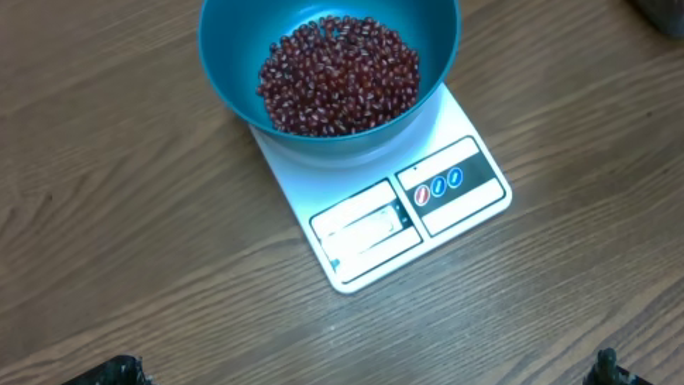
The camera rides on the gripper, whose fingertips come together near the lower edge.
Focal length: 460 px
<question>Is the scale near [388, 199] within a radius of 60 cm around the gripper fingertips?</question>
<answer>Yes</answer>
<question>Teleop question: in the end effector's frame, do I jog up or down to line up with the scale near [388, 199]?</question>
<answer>Down</answer>
